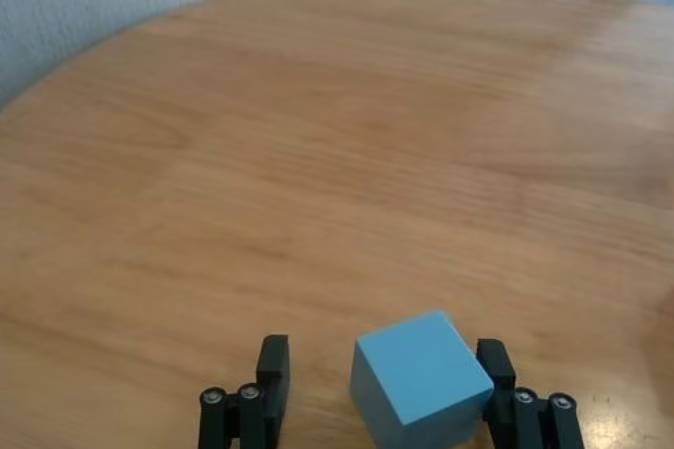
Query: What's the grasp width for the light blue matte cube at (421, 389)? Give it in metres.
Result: Approximately 0.039 m
